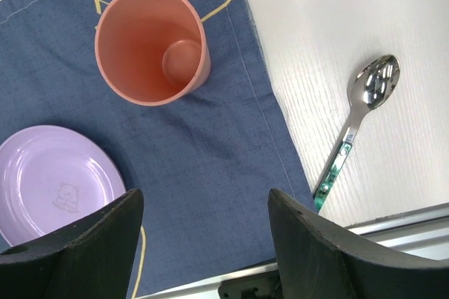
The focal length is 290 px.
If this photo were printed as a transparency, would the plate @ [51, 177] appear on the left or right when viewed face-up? left
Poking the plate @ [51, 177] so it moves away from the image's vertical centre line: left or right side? right
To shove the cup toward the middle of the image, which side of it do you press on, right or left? left
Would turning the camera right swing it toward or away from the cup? away from
